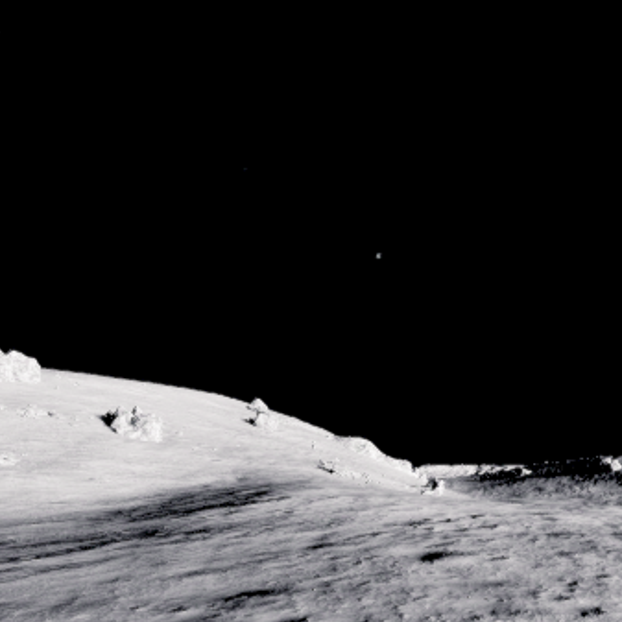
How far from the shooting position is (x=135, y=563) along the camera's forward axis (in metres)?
12.3

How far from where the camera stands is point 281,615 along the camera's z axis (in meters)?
7.56

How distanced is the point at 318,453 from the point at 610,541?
6280cm

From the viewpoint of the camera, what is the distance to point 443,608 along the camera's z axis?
7.59 meters

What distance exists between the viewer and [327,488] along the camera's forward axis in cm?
3445

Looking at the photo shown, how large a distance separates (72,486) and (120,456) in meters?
11.6

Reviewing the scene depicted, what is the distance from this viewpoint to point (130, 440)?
2264 inches

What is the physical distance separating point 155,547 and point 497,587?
30.7ft

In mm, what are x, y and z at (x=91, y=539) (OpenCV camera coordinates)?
(-6595, 7018, 17182)

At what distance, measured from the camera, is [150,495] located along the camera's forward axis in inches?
1481

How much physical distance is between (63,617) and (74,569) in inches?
174

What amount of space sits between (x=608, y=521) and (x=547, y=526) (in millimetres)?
4922

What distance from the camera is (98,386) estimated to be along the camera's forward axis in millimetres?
79959

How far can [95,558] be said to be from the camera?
13394 millimetres

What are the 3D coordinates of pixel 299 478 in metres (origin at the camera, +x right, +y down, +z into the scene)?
(-0.84, 13.72, 45.50)

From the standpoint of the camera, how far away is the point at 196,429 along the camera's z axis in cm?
7186

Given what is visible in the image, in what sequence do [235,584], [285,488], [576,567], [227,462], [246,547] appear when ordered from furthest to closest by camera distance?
[227,462]
[285,488]
[246,547]
[576,567]
[235,584]

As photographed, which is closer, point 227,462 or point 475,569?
point 475,569

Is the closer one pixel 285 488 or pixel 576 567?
pixel 576 567

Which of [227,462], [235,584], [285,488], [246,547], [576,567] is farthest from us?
[227,462]

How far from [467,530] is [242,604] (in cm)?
962

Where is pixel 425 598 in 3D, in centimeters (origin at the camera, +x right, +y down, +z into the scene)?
(170, 432, 814)

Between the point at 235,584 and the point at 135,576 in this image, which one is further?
the point at 135,576
